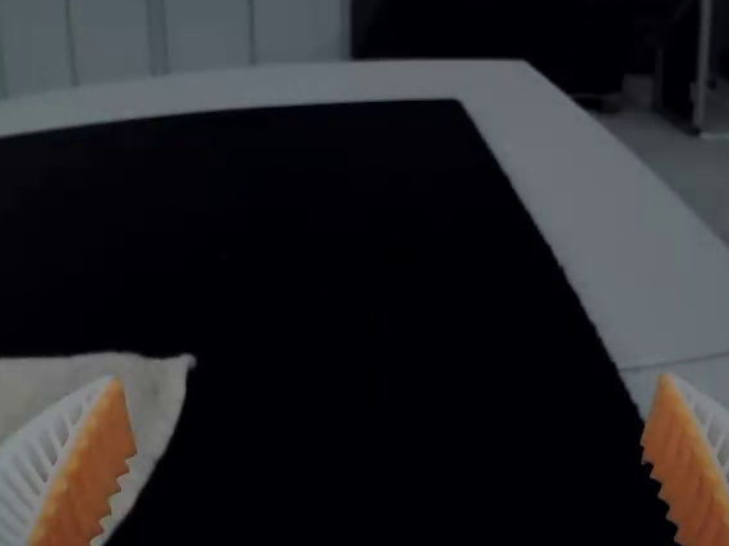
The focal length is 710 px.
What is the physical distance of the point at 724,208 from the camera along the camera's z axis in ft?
8.170

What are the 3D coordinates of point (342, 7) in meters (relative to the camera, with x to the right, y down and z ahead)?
(-0.117, -1.383, 3.435)

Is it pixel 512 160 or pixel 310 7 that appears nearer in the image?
pixel 512 160

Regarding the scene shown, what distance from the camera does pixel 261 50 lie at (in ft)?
11.592

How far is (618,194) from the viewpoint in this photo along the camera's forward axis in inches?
26.93

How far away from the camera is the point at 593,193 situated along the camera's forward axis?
68.4 cm

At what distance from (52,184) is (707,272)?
2.138 ft

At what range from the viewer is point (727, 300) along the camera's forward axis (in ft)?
1.683

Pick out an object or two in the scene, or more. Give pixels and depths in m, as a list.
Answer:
- towel (160, 403): 0.384 m

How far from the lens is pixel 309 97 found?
966 millimetres

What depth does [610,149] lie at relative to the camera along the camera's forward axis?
0.798 meters

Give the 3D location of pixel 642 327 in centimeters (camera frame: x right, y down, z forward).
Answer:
(20.5, 4.0, 48.5)

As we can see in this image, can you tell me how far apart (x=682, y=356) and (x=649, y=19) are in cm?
414.7

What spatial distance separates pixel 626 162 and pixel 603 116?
113.60 inches

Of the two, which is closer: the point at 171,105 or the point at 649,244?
the point at 649,244

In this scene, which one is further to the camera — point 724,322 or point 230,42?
point 230,42

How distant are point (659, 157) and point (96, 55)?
2.923 meters

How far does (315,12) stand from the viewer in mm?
3440
